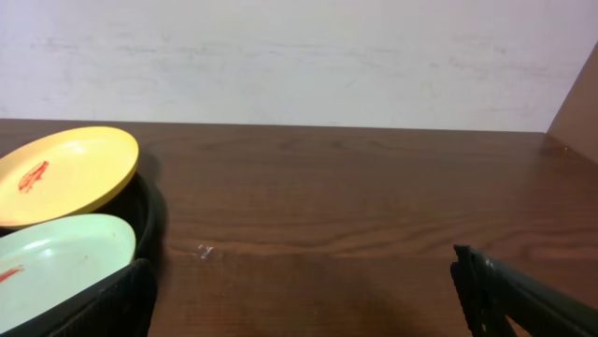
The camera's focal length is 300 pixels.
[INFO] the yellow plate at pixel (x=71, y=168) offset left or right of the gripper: left: 0.305 m
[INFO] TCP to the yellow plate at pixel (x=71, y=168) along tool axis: 0.293 m
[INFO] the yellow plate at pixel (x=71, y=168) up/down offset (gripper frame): down: 0.099 m
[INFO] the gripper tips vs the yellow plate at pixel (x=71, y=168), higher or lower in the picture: lower
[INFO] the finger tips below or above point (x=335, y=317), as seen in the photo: above
